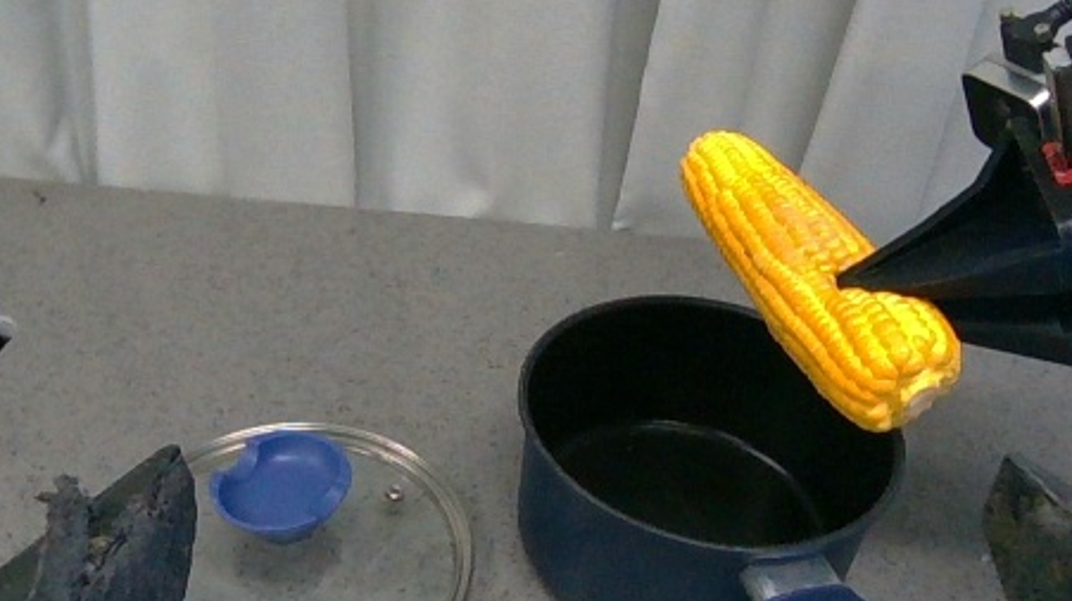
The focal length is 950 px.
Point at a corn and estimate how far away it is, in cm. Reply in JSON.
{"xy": [880, 352], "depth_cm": 31.1}
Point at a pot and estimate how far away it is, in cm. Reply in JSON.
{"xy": [700, 497], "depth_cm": 48.6}
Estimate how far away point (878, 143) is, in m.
0.662
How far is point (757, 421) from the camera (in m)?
0.504
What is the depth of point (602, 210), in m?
0.721
